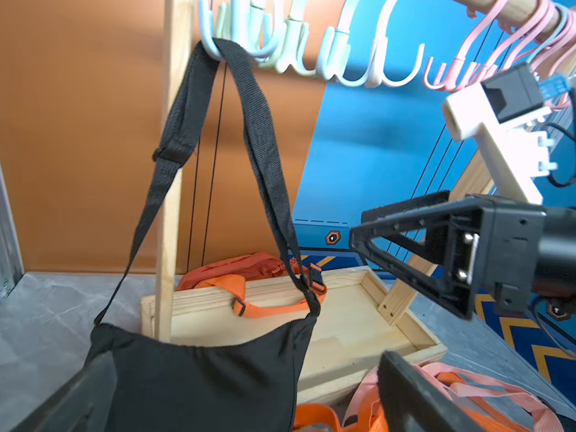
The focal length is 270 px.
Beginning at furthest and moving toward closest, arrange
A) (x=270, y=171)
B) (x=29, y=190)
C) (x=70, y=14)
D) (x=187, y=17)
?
1. (x=29, y=190)
2. (x=70, y=14)
3. (x=270, y=171)
4. (x=187, y=17)

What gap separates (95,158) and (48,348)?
0.320 m

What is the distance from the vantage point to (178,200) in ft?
0.867

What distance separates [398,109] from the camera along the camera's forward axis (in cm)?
63.3

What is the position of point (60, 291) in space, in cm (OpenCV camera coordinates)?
(-46.4, 14.4, 49.4)

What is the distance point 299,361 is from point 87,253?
521 mm

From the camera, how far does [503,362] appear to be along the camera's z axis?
694mm

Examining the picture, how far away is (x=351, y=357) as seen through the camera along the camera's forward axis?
1.859ft

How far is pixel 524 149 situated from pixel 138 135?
1.735 ft

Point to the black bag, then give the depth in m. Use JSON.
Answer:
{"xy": [204, 396], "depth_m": 0.315}

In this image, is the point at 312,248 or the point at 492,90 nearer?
the point at 492,90

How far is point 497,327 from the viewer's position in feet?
2.800

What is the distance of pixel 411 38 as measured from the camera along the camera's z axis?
1.862 feet

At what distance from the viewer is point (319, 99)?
22.22 inches

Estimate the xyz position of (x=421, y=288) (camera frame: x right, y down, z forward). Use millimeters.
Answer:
(83, 43, 189)

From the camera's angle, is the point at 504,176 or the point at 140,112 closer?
the point at 504,176

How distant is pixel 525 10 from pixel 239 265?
58.4 cm

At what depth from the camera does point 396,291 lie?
2.176 feet
